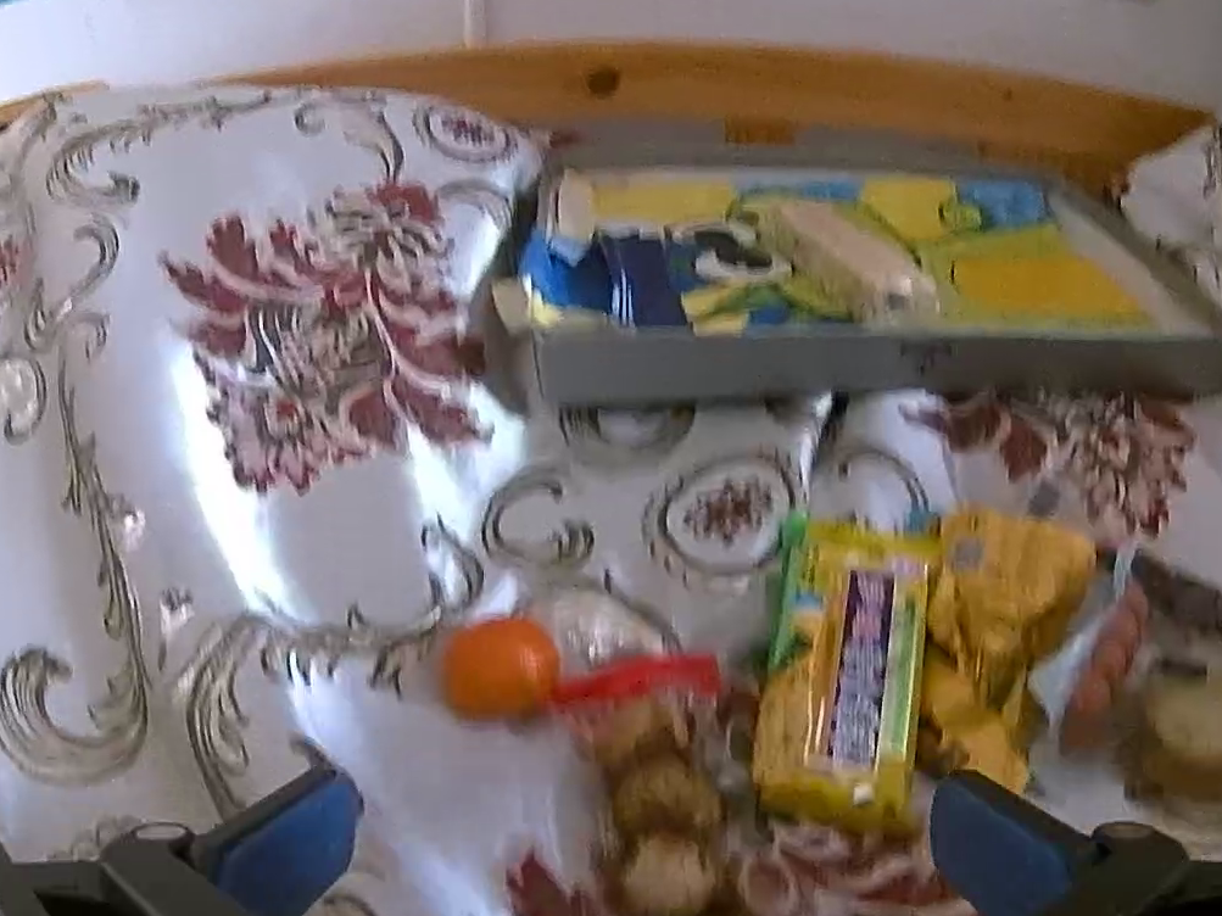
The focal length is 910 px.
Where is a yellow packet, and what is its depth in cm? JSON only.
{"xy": [842, 688], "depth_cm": 28.4}
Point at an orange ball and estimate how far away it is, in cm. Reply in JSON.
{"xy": [497, 666], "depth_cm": 28.0}
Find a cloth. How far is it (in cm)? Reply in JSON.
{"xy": [124, 485], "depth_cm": 27.0}
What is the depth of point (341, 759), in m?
0.23
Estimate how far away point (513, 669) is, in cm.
28.1
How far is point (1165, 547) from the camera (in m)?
0.34
